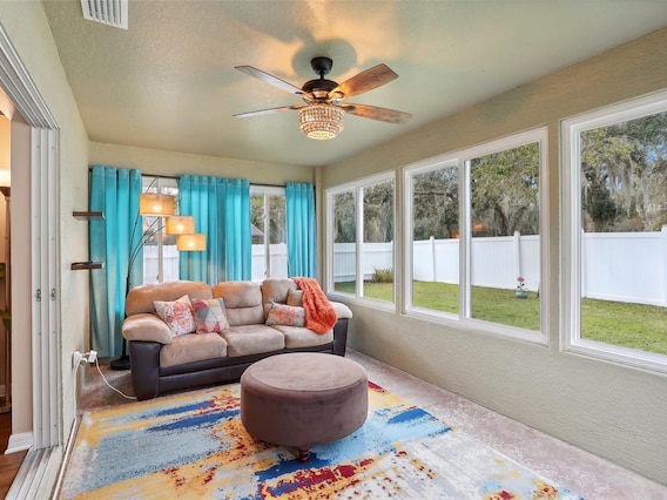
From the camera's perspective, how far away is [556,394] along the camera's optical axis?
247 centimetres

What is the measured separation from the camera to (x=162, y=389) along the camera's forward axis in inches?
127

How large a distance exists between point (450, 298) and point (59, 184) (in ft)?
10.5

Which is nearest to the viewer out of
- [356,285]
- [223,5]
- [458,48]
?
[223,5]

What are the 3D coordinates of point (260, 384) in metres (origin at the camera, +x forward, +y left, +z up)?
(2.39, 0.48, -0.88)

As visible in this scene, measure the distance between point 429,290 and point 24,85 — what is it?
3.38m

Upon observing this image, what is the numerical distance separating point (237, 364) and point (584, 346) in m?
2.88

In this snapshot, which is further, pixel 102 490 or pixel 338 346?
pixel 338 346

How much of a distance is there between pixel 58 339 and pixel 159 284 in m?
1.85

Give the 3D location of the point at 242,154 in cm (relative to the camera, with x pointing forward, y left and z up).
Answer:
(472, 117, 123)

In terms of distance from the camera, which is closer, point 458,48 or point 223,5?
point 223,5

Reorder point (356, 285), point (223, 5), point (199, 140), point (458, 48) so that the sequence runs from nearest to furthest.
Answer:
point (223, 5)
point (458, 48)
point (199, 140)
point (356, 285)

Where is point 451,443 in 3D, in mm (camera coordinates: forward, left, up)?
(2395, -788, -1286)

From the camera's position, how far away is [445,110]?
3188 millimetres

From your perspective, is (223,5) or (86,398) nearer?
(223,5)

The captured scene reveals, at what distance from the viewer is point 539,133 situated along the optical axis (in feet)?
8.64

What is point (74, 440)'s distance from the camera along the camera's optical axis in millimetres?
2493

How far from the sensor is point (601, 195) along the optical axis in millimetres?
2380

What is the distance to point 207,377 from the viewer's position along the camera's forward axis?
3.40 metres

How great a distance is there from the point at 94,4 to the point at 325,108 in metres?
1.23

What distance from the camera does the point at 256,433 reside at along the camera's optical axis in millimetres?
2297

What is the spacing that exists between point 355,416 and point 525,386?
1320mm

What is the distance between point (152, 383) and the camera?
3.16 meters
